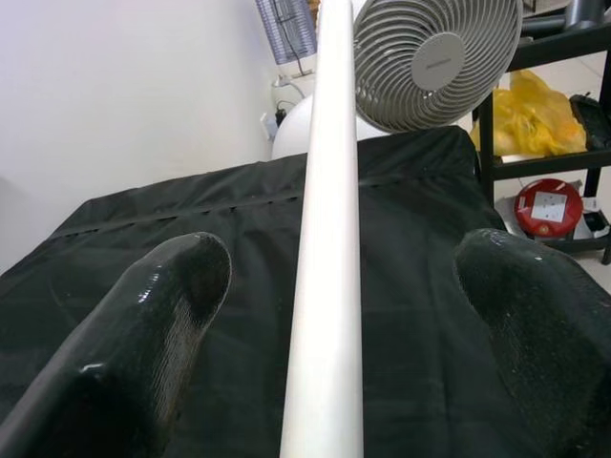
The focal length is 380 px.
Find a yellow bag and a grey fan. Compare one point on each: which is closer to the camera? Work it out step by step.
Yellow bag: pixel (535, 114), depth ≈ 92.5 cm
Grey fan: pixel (440, 56), depth ≈ 48.9 cm
Depths: 48.9 < 92.5
Answer: grey fan
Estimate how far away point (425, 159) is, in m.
0.47
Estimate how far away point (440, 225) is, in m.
0.36
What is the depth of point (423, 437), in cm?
20.5
